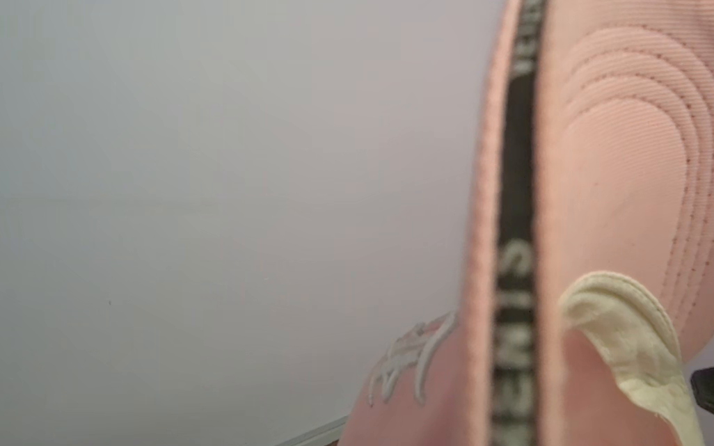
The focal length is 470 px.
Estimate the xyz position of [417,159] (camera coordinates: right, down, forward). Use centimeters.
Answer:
(8.7, -7.9, 63.2)

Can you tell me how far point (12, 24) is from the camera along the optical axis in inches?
14.88

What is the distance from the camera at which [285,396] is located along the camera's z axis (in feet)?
1.974

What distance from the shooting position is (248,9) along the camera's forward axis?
1.508 feet

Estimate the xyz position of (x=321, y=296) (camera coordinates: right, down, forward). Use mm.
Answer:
(-34, 82, 597)

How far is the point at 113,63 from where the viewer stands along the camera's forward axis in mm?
416

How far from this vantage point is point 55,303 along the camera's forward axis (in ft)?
1.448

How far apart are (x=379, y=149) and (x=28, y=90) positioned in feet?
1.062

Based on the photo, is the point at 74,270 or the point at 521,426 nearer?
the point at 521,426

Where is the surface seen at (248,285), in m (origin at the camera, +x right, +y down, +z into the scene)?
(-0.105, 0.061, 0.536)

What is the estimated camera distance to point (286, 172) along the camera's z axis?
0.527 metres

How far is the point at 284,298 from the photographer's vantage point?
0.568 metres

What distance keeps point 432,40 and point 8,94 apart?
1.366 feet

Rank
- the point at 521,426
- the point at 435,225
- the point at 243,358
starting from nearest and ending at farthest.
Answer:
the point at 521,426 → the point at 243,358 → the point at 435,225

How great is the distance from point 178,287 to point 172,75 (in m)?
0.181

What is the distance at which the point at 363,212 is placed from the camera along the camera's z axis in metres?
0.602

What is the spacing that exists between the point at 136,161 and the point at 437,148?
1.180ft

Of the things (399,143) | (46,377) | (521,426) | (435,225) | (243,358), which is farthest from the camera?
(435,225)

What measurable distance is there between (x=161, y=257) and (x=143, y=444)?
0.172m

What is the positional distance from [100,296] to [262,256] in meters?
0.140

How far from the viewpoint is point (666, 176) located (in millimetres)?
111

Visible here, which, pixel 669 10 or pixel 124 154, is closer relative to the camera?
pixel 669 10

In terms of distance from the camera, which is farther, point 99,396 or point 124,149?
point 99,396
